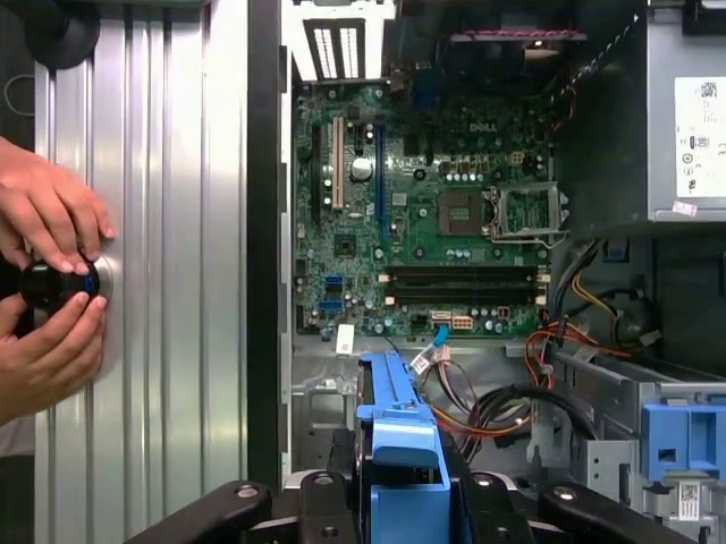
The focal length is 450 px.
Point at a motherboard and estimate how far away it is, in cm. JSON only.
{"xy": [429, 212], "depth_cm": 43.5}
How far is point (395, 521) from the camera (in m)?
0.114
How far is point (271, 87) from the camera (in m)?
0.278
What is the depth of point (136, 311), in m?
0.459
